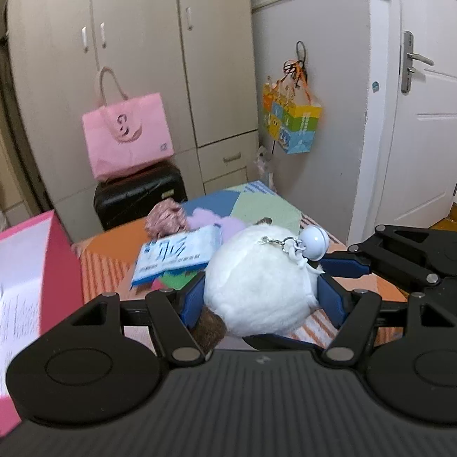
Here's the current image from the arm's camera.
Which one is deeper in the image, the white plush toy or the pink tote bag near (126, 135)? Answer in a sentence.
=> The more distant is the pink tote bag.
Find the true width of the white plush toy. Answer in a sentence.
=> I'd estimate 2.5 in.
